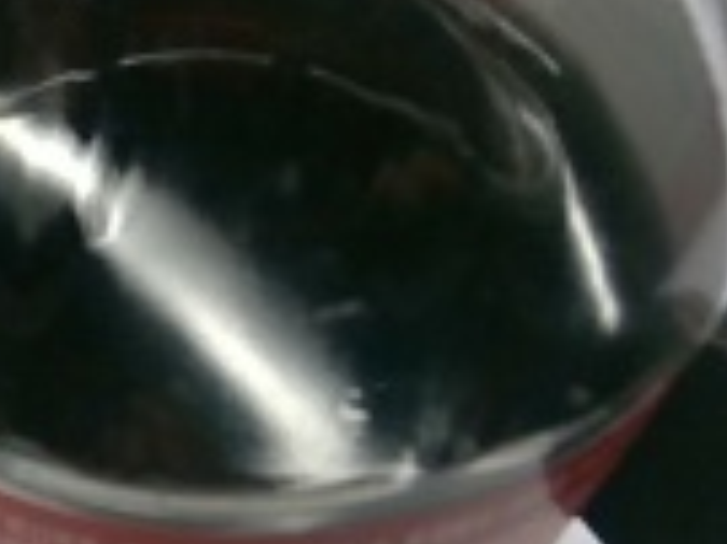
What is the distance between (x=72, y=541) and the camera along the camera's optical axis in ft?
0.199

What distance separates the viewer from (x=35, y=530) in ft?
0.200

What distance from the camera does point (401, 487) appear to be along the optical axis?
64mm

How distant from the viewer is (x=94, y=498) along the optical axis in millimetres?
59

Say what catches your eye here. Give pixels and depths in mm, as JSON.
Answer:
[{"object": "cola bottle", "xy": [228, 255], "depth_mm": 67}]

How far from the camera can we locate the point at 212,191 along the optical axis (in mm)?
68

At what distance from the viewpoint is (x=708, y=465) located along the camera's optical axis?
9.1 cm

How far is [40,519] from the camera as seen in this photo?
0.060 m

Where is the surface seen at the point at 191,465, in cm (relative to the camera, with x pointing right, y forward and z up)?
(-0.9, 6.1, -1.0)

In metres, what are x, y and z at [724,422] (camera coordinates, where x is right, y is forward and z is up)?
(0.024, 0.089, -0.010)

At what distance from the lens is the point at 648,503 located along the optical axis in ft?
0.320
